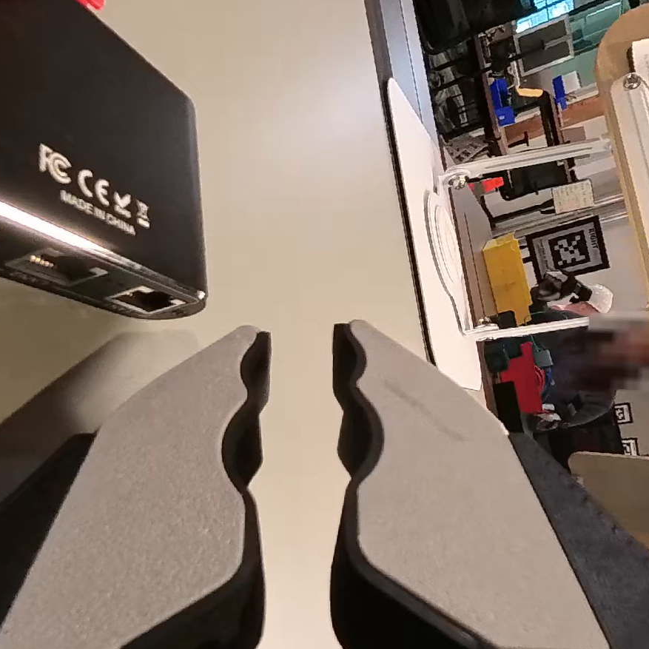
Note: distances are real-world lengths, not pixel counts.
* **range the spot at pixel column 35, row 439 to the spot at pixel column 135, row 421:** 2.8 cm
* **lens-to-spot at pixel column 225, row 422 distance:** 9.5 cm
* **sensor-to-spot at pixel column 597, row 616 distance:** 6.6 cm
